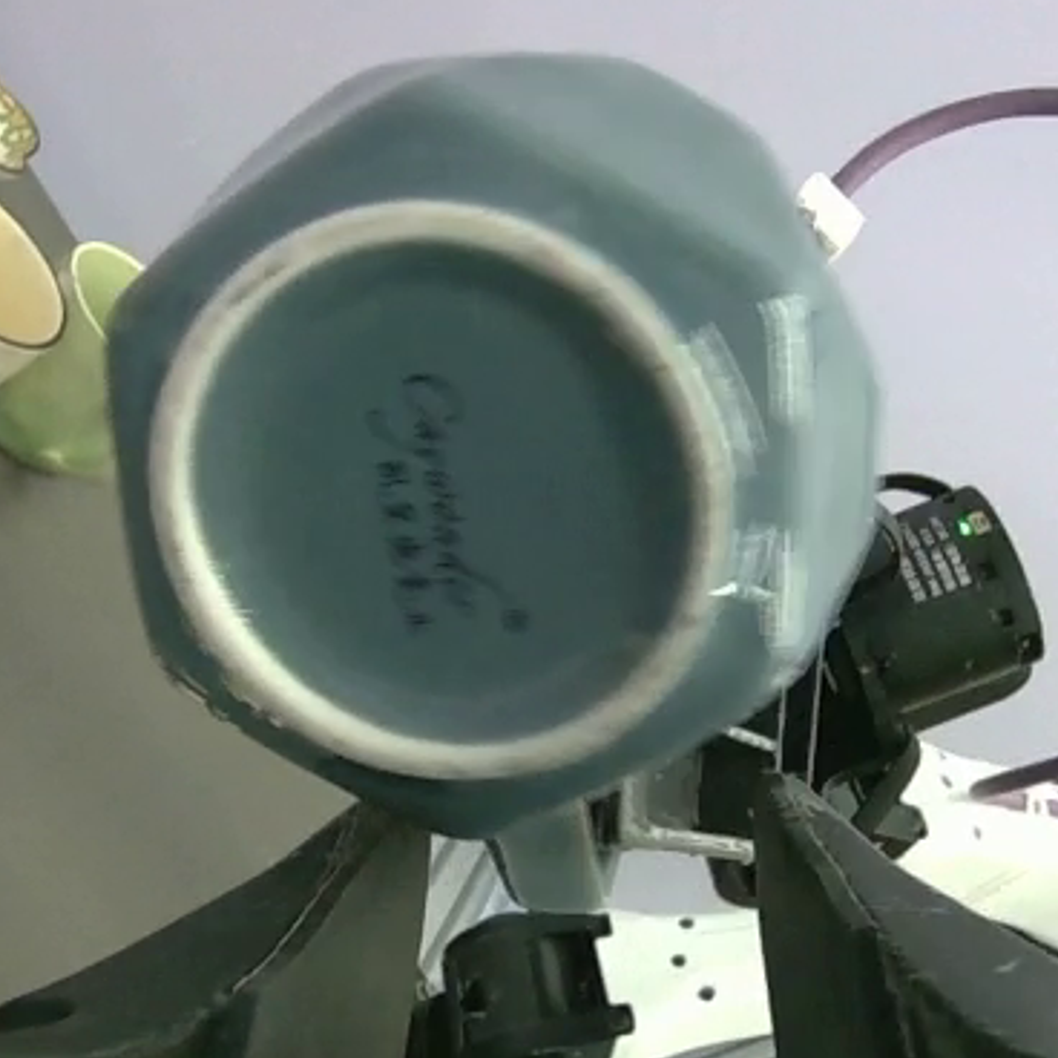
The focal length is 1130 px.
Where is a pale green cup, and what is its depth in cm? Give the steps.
Position in the image: (50, 424)
Opposite edges: (47, 468), (76, 249)
Size in pixels = √((76 - 47)² + (468 - 249)²) = 221 px
Actual size ≈ 10.6 cm
Depth = focal length × actual size / size in pixels = 1130 × 10.6 / 221 = 54.2 cm
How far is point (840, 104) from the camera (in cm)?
66.2
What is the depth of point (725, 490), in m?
0.082
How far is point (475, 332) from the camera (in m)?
0.082
